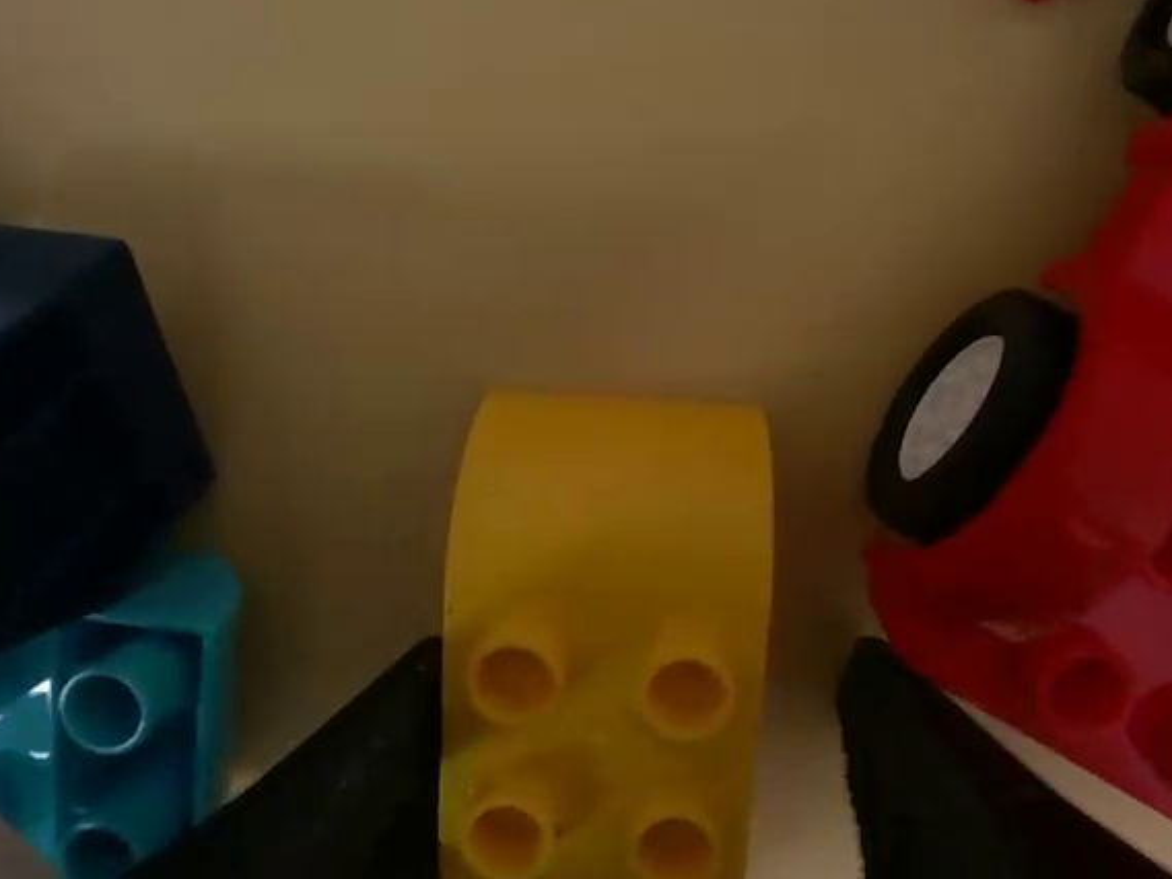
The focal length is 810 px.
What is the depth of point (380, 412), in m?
0.098
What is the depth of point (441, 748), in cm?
8.6
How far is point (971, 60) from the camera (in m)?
0.089
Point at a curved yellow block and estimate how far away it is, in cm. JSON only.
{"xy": [610, 532], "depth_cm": 7.7}
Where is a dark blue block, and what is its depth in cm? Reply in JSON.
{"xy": [60, 427], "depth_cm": 7.4}
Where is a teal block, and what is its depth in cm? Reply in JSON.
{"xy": [143, 696], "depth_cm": 8.0}
